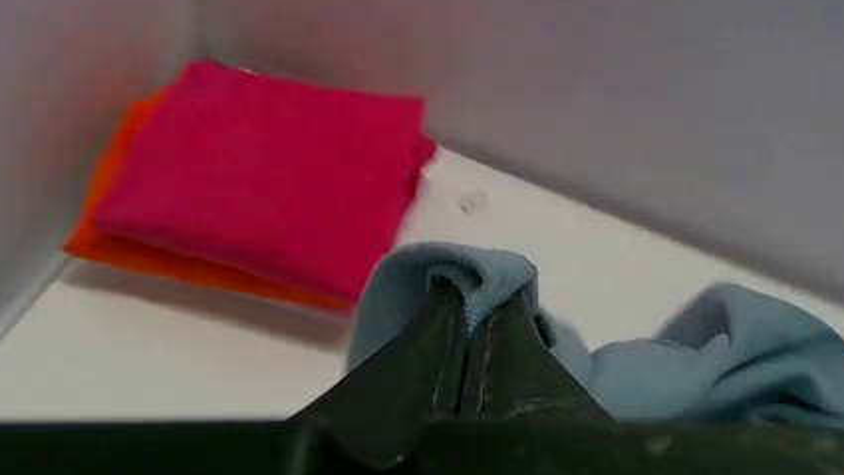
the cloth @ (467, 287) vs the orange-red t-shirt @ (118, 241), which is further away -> The orange-red t-shirt
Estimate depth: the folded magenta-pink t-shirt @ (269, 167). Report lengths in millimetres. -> 594 mm
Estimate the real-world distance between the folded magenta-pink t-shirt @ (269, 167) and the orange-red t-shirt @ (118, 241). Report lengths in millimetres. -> 119 mm
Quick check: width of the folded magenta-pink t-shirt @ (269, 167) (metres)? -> 0.212 m
